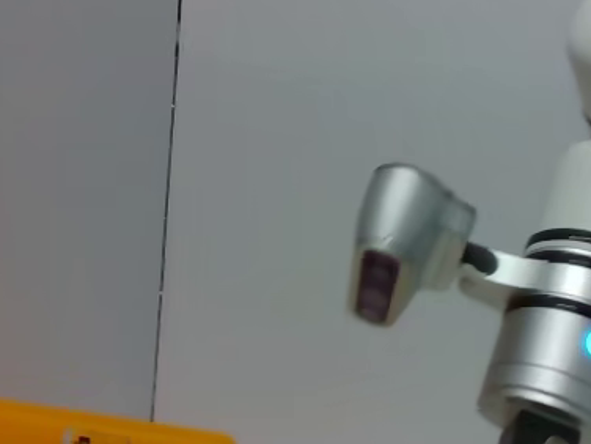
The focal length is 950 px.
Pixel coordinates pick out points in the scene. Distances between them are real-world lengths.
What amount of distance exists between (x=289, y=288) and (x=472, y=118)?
0.693 feet

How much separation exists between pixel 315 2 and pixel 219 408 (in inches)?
14.28

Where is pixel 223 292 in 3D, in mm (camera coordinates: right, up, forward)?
(-63, -62, 843)

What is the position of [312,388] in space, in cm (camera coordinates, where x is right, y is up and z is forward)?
(1.4, -14.3, 82.3)

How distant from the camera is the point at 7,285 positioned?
0.66 meters

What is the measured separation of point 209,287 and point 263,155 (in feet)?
0.41

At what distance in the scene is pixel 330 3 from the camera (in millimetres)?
817

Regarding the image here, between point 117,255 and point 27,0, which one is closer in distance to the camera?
point 27,0

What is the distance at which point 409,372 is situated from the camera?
0.80m

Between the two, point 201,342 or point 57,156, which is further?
point 201,342

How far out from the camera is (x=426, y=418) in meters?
0.80

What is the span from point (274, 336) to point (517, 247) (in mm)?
221

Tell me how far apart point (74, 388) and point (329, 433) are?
0.22 metres

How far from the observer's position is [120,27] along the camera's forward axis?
772 millimetres

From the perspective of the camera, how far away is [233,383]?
841 millimetres

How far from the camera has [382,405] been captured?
2.647 ft

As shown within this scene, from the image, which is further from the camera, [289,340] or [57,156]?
[289,340]

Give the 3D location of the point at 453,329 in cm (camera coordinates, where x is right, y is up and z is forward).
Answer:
(13.1, -9.0, 79.1)

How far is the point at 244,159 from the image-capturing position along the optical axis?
2.749ft

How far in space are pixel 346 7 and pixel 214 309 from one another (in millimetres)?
285

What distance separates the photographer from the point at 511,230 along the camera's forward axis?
0.78 metres
